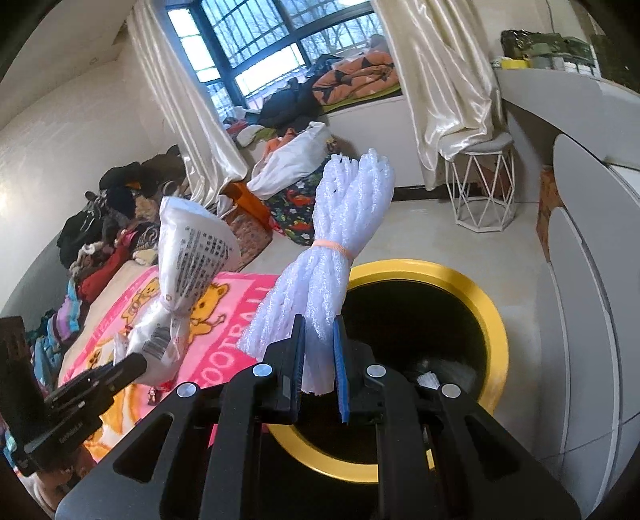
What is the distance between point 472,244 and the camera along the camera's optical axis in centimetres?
95.8

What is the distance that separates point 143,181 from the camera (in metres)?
1.360

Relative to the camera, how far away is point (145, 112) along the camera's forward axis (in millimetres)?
1724

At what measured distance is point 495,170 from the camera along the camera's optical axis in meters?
0.813

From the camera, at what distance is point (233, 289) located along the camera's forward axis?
0.459 meters

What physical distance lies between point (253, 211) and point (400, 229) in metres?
1.013

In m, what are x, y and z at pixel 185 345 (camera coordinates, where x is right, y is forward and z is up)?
(-0.108, 0.170, -0.067)

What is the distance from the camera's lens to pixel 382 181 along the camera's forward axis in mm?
138

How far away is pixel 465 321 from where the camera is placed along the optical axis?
246 mm

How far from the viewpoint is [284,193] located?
1170 mm

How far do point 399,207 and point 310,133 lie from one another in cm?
68.6

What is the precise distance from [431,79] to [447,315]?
1075 millimetres

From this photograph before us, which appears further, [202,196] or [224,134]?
[202,196]

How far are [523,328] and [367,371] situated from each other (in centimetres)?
85.5

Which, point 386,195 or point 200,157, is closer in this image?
point 386,195

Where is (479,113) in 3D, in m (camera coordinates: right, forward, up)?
(0.644, 0.690, 0.596)

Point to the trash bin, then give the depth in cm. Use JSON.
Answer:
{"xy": [476, 296], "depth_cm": 22.9}

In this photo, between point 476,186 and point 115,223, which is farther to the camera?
point 115,223
